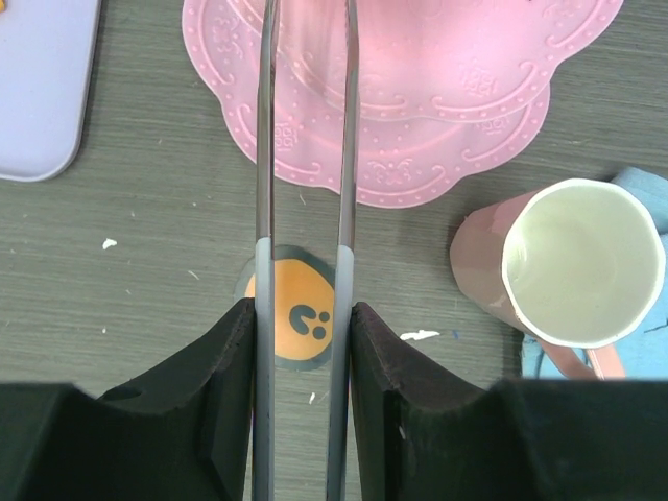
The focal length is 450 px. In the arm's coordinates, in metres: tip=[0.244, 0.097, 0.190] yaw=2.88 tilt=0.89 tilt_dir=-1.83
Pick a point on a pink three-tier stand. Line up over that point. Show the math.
Pink three-tier stand: at (375, 136)
Spot straight below the gripper: (304, 285)
Gap right in the picture ≈ 0.050 m
Gap up in the picture ≈ 0.107 m
Picture right, in the arm's axes = (cos(yaw), sin(yaw)) = (cos(2.88), sin(2.88)) = (-0.966, 0.259)
Picture up, in the arm's axes = (-sin(yaw), cos(yaw)) = (-0.259, -0.966)
Move = gap right * picture right + gap up * picture up = 0.050 * (-0.966, 0.259) + 0.107 * (-0.259, -0.966) = (-0.076, -0.090) m
Goal = tip + move = (0.244, 0.097) + (-0.076, -0.090) = (0.168, 0.007) m
Length of the move = sqrt((-0.076)^2 + (-0.090)^2) = 0.118 m
Lined up already (within 0.02 m)? 0.118 >= 0.02, so no
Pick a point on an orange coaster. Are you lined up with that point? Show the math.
Orange coaster: at (296, 313)
Spot straight below the gripper: (304, 285)
Gap right in the picture ≈ -0.006 m
Gap up in the picture ≈ -0.020 m
Picture right, in the arm's axes = (cos(yaw), sin(yaw)) = (cos(2.88), sin(2.88)) = (-0.966, 0.259)
Picture up, in the arm's axes = (-sin(yaw), cos(yaw)) = (-0.259, -0.966)
Move = gap right * picture right + gap up * picture up = -0.006 * (-0.966, 0.259) + (-0.020) * (-0.259, -0.966) = (0.011, 0.018) m
Goal = tip + move = (0.244, 0.097) + (0.011, 0.018) = (0.255, 0.115) m
Length of the move = sqrt(0.011^2 + 0.018^2) = 0.021 m
Lined up (within 0.02 m)? 0.021 >= 0.02, so no
